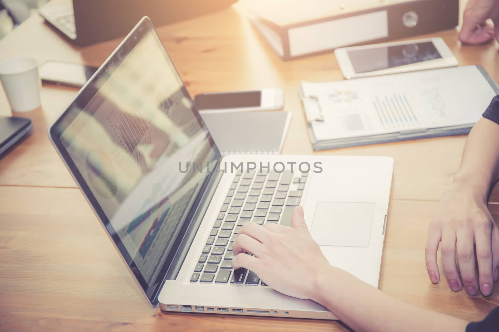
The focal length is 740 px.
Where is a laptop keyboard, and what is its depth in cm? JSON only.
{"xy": [241, 211], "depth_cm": 101.1}
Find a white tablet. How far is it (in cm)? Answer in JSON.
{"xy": [394, 58], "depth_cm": 130.4}
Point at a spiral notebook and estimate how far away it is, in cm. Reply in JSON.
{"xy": [248, 131], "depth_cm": 118.9}
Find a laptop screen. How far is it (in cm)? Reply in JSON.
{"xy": [138, 151], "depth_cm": 93.6}
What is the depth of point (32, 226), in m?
1.071
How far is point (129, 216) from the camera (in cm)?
89.7
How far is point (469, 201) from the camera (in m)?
0.957
